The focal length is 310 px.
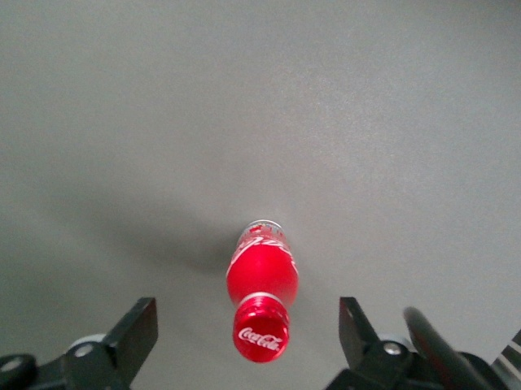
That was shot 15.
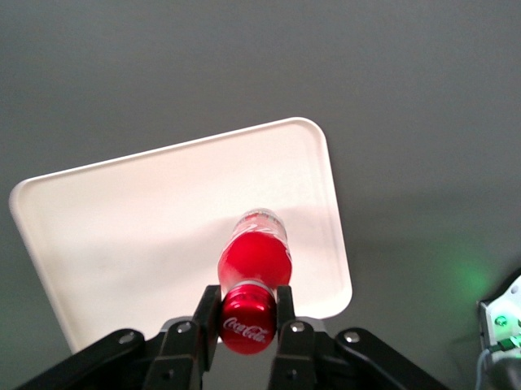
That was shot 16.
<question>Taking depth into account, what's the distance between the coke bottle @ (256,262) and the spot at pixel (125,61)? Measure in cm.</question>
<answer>28.4</answer>
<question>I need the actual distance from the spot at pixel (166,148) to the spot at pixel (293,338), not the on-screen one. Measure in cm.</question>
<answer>30.2</answer>
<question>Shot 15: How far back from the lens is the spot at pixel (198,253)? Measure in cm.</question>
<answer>32.2</answer>
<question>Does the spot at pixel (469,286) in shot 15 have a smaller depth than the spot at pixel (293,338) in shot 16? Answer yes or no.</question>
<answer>No.</answer>
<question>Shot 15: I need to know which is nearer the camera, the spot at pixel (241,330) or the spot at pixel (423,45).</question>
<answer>spot at pixel (241,330)</answer>
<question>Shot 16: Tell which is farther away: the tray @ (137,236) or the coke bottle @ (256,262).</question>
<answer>tray</answer>
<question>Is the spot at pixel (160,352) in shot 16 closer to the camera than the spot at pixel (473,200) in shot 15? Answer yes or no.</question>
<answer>Yes.</answer>
